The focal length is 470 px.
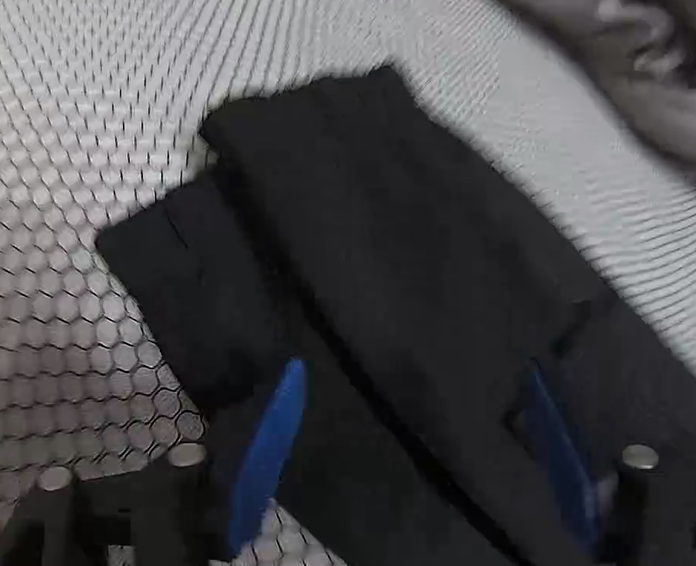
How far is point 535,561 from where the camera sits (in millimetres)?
176

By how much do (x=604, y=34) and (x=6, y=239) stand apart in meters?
0.478

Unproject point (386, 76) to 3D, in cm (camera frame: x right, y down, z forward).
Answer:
(2.0, -12.3, 26.4)

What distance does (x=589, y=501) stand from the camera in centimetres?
6.9

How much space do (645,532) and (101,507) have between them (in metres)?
0.089

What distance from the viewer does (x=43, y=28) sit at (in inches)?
7.64

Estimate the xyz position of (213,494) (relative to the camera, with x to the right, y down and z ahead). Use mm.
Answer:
(-24, 36, 74)

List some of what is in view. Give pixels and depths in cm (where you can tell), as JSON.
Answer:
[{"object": "honeycomb-quilted cover", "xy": [11, 218]}, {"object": "crumpled grey blanket", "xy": [694, 49], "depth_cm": 32.3}, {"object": "flat layered rectangle", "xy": [365, 234]}]

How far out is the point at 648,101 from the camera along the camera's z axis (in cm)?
37.1

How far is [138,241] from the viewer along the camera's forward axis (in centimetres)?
18.0

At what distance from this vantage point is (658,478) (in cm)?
6.5

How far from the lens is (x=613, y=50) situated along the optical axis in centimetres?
36.2

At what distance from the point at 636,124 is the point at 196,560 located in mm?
501

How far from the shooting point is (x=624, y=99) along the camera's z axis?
1.269 feet
